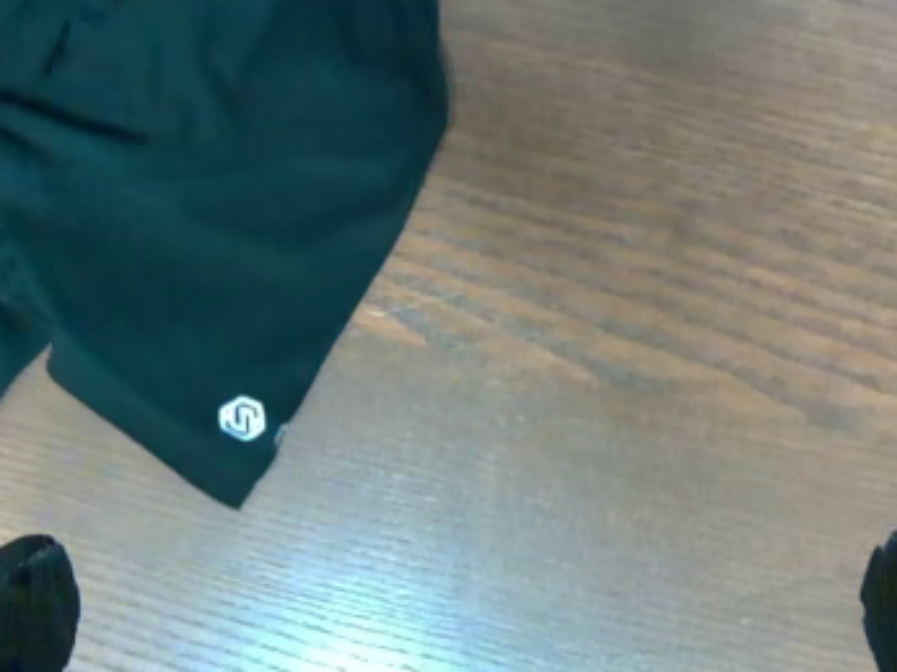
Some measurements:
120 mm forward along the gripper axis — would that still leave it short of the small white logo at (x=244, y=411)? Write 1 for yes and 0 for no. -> 1
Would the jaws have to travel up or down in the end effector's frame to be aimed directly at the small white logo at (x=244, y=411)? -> down
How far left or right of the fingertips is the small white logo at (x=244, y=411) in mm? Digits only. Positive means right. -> -93
